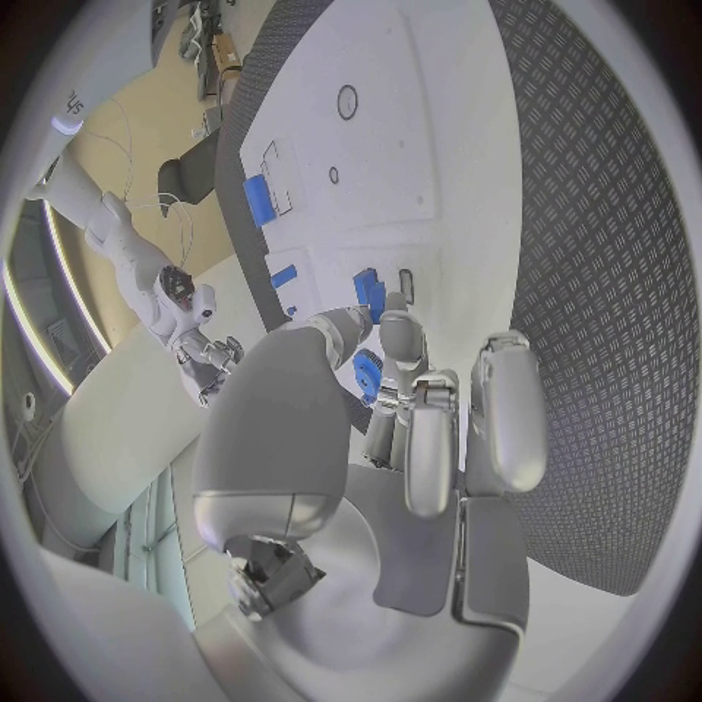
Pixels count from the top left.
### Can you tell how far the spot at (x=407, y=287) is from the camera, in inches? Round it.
6 in.

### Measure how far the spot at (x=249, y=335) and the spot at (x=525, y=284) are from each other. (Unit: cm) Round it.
172 cm.

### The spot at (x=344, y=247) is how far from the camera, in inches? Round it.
7 in.

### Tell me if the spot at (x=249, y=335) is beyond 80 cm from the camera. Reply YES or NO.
YES.

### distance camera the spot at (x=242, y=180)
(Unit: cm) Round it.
30 cm.

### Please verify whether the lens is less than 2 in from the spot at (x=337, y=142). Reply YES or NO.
NO.

